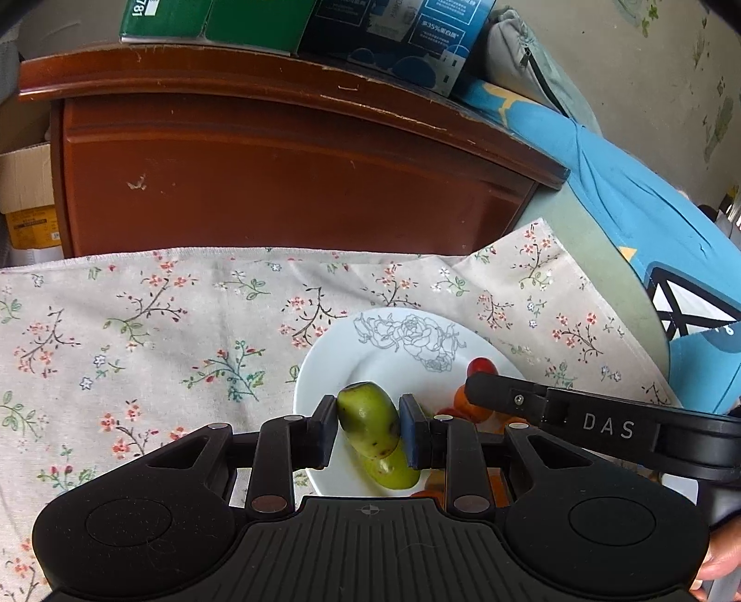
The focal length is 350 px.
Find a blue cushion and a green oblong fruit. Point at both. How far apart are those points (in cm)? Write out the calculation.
Blue cushion: at (649, 222), depth ≈ 24.0 cm
Green oblong fruit: at (367, 419), depth ≈ 13.6 cm
Offset in the image plane ≈ 29.5 cm
Depth offset = 24.0 - 13.6 = 10.4 cm
Total distance = sqrt(offset in the image plane^2 + depth offset^2) = sqrt(29.5^2 + 10.4^2) = 31.3 cm
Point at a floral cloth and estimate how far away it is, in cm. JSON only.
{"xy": [138, 334], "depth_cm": 18.7}
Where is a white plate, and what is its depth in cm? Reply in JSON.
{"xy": [342, 351], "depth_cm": 22.9}
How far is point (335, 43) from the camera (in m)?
0.348
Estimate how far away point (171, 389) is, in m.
0.175
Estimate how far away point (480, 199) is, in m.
0.318
